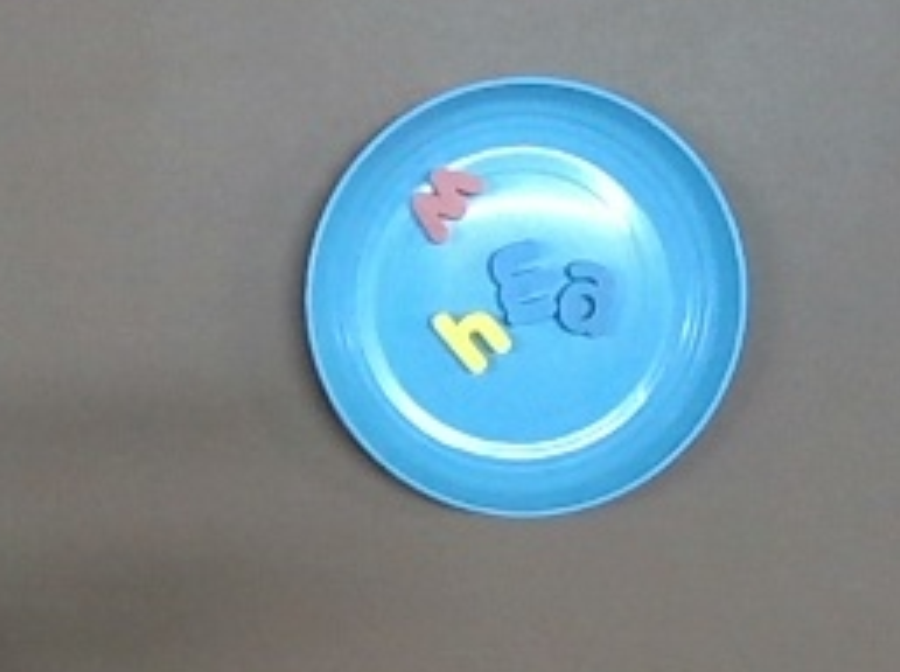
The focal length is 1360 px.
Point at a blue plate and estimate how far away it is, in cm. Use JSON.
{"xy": [523, 295], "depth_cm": 62.6}
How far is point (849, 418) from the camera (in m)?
0.637
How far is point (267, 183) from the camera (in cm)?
62.4
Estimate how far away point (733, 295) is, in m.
0.609
